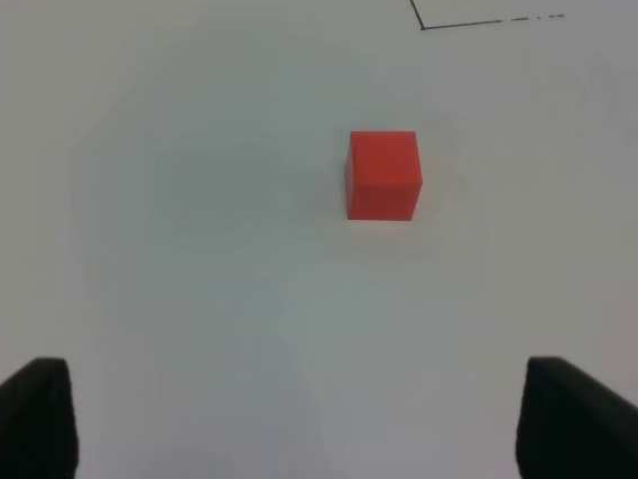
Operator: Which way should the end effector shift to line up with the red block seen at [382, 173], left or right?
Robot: right
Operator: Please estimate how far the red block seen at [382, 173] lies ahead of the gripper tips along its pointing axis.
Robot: 26.0 centimeters
